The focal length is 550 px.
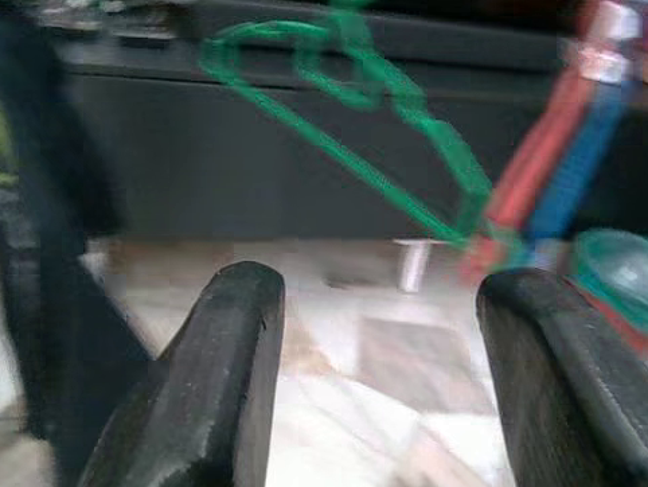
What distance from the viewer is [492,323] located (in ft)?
0.30

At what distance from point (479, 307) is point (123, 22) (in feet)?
3.56

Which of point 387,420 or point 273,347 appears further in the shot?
point 387,420

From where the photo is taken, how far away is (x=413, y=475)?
982mm

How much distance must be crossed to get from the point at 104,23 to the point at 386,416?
36.05 inches

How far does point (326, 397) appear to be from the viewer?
1102 mm

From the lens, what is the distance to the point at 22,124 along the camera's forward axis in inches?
15.86

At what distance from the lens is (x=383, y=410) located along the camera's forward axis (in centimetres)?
108.9

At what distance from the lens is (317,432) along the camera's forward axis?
40.72 inches

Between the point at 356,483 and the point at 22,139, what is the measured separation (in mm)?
801

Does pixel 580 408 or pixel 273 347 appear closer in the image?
pixel 580 408

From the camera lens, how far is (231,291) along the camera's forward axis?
0.265 ft

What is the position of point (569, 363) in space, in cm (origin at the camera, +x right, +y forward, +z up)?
(3.0, 6.5, -1.5)

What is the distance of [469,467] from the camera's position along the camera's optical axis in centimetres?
100.6

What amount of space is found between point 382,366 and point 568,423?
115.3 cm

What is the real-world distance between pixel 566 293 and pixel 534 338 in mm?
11

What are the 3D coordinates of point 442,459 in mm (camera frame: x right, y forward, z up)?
(227, 1013, -410)

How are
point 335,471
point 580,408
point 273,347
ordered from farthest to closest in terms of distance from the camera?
1. point 335,471
2. point 273,347
3. point 580,408

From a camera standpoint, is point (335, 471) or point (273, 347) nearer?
point (273, 347)

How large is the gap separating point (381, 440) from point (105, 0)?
1029 mm

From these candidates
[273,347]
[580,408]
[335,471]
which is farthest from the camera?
[335,471]

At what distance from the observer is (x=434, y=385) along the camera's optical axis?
45.59 inches

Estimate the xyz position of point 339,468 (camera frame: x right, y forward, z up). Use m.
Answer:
(0.029, 0.978, -0.410)
